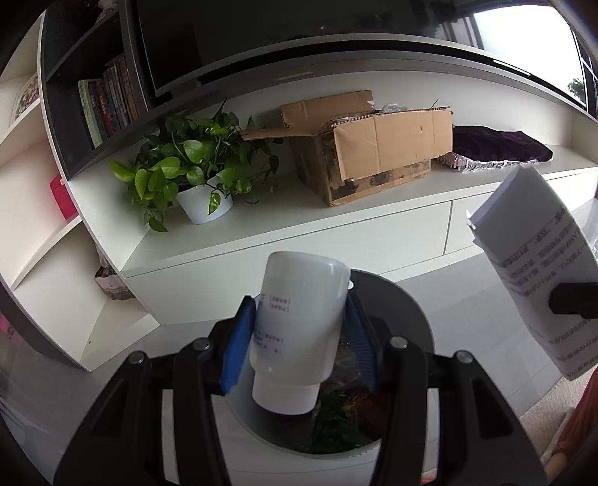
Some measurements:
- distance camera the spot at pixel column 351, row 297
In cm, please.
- about 11.1 cm
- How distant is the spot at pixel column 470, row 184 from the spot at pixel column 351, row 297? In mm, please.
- about 543 mm
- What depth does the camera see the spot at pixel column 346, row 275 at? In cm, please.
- about 11.0 cm
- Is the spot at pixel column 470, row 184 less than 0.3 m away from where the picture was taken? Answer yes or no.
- no
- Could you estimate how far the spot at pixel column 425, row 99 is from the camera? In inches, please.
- about 23.3 in
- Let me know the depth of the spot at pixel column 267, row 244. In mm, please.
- about 472 mm
